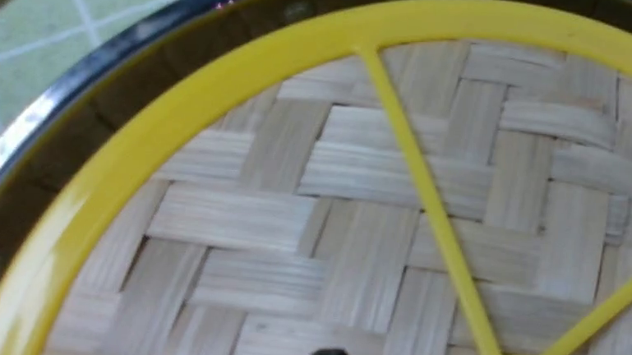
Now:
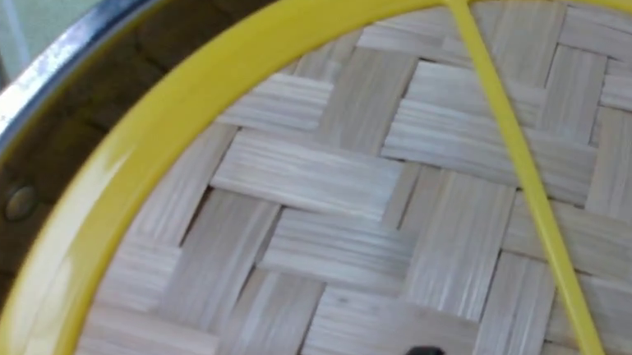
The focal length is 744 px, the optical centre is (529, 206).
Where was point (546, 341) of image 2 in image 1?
[450, 345]
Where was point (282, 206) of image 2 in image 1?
[208, 248]
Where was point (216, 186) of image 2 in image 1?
[151, 236]
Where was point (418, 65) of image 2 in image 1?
[332, 109]
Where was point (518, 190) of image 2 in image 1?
[422, 211]
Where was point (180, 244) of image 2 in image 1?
[120, 290]
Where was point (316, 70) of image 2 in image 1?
[239, 123]
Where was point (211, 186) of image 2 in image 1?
[147, 236]
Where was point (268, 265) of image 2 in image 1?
[196, 301]
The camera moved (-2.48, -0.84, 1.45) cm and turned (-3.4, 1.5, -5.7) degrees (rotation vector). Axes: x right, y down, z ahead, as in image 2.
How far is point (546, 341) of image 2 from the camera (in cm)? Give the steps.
Same point in image 1: (450, 345)
Lens distortion: small
With the camera's turn undone = (450, 345) rotated by (3.4, -1.5, 5.7) degrees = (420, 291)
Disparity in x = 420 - 546 = -126 px
Pixels from centre = 420 - 529 = -109 px
Depth = (focal length × move right - pixels from centre × move ahead) / disparity = (744 × (-2.48) - (-109) × 1.45) / (-126) = (-1845.12 - (-158.05)) / (-126) = -1687.07 / (-126) = 13.4 cm
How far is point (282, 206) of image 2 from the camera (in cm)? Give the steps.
Same point in image 1: (208, 248)
Lens distortion: small
With the camera's turn undone = (208, 248) rotated by (3.4, -1.5, 5.7) degrees = (184, 171)
Disparity in x = 184 - 282 = -98 px
Pixels from centre = 184 - 529 = -345 px
Depth = (focal length × move right - pixels from centre × move ahead) / disparity = (744 × (-2.48) - (-345) × 1.45) / (-98) = (-1845.12 - (-500.25)) / (-98) = -1344.87 / (-98) = 13.7 cm
